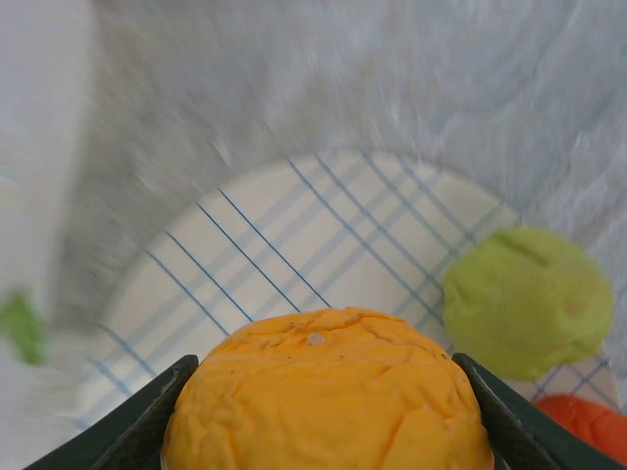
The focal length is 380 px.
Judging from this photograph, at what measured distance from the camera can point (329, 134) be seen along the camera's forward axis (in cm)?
21.5

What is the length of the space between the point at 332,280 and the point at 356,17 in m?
0.163

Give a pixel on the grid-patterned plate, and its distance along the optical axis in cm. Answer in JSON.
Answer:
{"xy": [275, 246], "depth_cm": 19.3}

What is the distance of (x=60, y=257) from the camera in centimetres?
18.5

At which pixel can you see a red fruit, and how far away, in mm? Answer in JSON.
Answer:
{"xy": [593, 426], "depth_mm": 147}

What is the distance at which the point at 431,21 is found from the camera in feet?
0.788

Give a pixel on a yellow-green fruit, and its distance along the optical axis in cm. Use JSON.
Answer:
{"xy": [529, 305], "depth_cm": 12.4}

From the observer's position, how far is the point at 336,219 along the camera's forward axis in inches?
7.83

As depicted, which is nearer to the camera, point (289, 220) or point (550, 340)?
point (550, 340)

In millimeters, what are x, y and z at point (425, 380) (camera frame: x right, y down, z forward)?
(21, 27, 72)

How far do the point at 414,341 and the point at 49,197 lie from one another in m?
0.192

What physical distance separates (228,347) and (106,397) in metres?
0.119

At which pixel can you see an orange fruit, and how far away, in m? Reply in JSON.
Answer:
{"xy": [328, 401], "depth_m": 0.068}

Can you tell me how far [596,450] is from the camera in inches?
2.14

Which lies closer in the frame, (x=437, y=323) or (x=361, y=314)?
(x=361, y=314)

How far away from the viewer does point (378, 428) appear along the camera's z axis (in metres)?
0.064

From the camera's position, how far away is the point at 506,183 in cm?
22.2

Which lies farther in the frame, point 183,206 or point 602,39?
point 602,39

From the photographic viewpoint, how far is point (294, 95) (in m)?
0.218

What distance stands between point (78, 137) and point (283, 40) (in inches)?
4.93

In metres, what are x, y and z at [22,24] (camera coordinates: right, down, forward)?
(-0.161, -0.115, 0.207)
